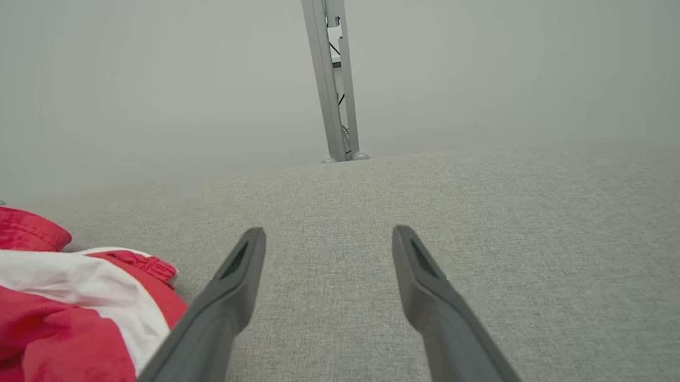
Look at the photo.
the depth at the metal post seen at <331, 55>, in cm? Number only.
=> 60.2
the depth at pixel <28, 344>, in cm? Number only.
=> 13.4
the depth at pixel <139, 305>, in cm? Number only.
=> 15.0
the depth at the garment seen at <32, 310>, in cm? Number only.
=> 14.8
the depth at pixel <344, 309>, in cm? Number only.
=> 19.4
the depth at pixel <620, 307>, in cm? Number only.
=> 17.7
